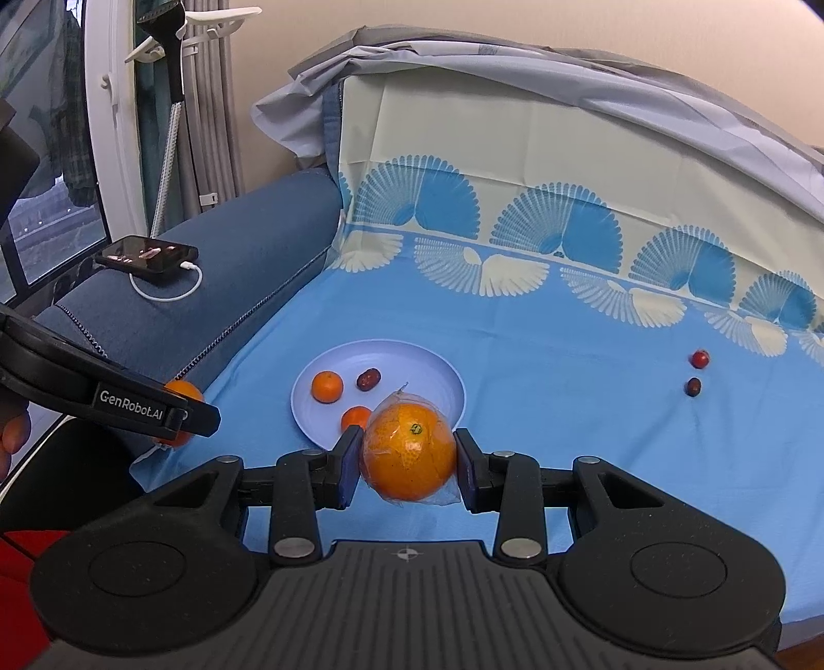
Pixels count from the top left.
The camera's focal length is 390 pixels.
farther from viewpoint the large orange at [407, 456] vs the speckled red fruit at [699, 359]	speckled red fruit
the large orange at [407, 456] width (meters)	0.032
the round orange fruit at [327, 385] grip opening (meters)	0.039
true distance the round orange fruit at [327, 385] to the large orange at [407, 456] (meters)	0.343
